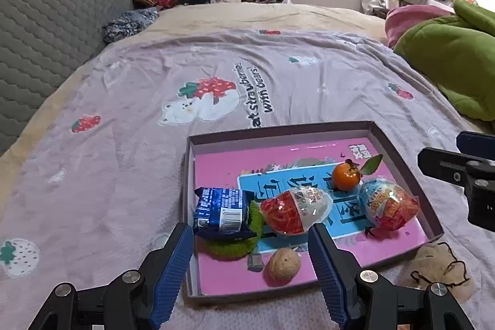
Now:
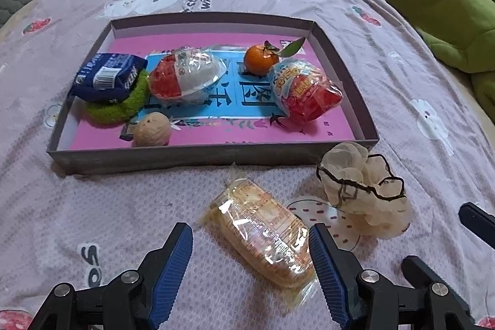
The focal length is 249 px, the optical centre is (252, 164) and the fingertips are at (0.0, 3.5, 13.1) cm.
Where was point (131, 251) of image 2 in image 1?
out of view
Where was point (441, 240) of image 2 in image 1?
[488, 290]
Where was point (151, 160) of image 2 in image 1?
[292, 290]
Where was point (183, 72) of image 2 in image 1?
[305, 213]
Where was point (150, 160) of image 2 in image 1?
[290, 290]
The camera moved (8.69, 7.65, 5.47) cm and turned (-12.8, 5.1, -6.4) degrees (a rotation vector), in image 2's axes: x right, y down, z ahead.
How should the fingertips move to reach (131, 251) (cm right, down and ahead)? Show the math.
Match in image 1: out of view, so can't triangulate
Estimated depth: about 15.7 cm
Right of the camera: about -8.8 cm
Down from the camera: about 6.4 cm
From the fingertips = (right, down, depth) - fingertips = (-8.8, 6.4, 15.7) - (0.0, 3.5, 13.1) = (-8.8, 2.9, 2.6) cm
Between the fingers? no
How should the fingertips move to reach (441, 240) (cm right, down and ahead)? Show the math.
Match in image 1: (488, 290)
Lens distortion: too large to triangulate
Estimated depth: about 18.7 cm
Right of the camera: about 18.9 cm
Down from the camera: about 7.7 cm
From the fingertips = (right, down, depth) - fingertips = (18.9, 7.7, 18.7) - (0.0, 3.5, 13.1) = (18.9, 4.2, 5.6) cm
Between the fingers? no
